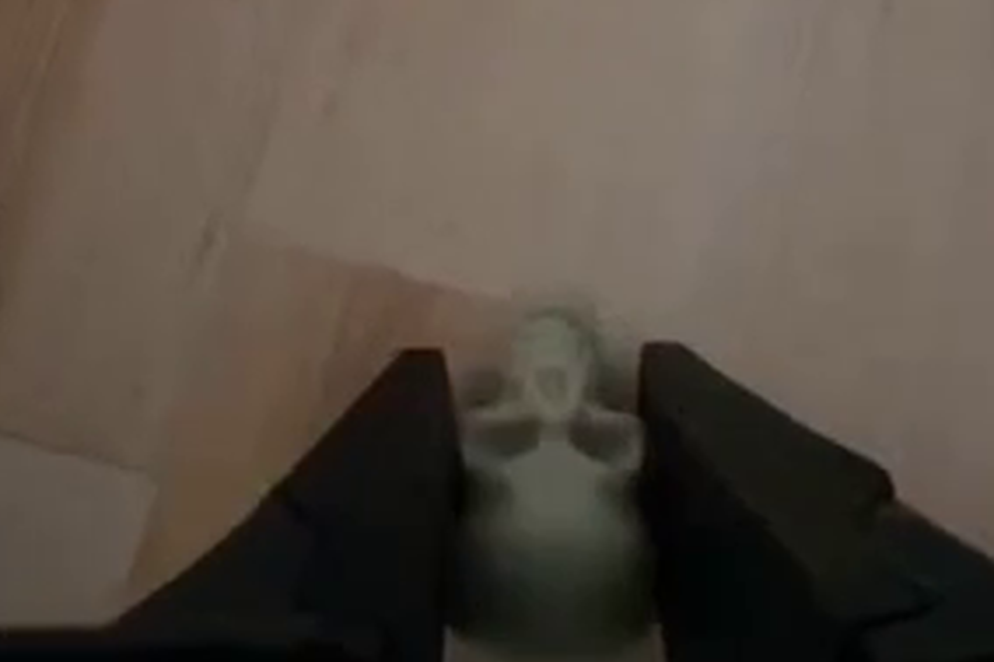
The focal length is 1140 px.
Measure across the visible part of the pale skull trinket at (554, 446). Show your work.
Actual size ≈ 3.2 cm
Edge pixels: (554, 309), (554, 660)
Apparent size = 660 - 309 = 351 px
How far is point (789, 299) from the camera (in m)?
0.112
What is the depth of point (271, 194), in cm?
11.4
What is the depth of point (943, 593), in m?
0.062
